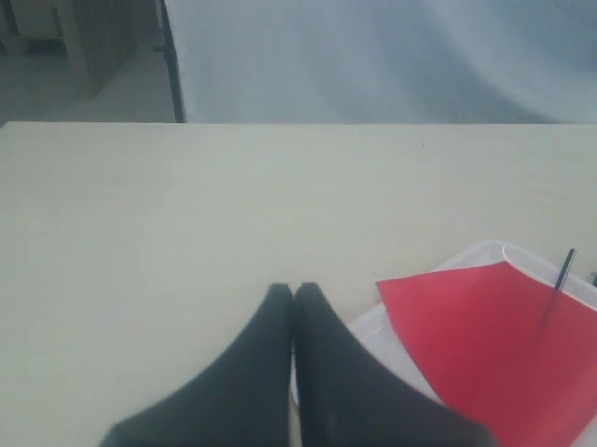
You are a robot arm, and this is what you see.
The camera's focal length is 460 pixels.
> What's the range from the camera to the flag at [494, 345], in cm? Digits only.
33.6
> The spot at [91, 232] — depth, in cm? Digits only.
44.5
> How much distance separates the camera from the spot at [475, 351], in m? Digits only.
0.331
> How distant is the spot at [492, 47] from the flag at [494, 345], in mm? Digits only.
688
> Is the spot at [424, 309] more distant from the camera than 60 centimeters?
No.
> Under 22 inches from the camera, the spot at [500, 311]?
Yes.
